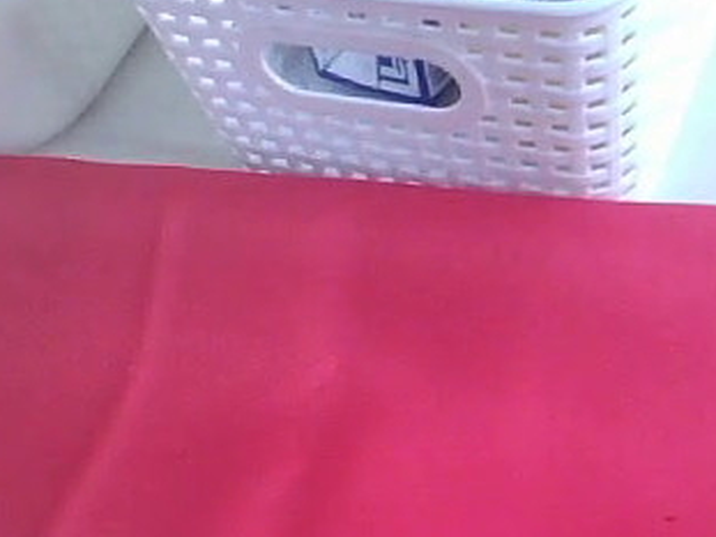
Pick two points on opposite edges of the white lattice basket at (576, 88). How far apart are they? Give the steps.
Actual size ~ 14.8 cm
Opposite edges: (169, 54), (705, 54)
Size in the image = 705 - 169 = 536 px
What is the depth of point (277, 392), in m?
0.30
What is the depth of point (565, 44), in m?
0.24
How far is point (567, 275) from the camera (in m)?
0.30
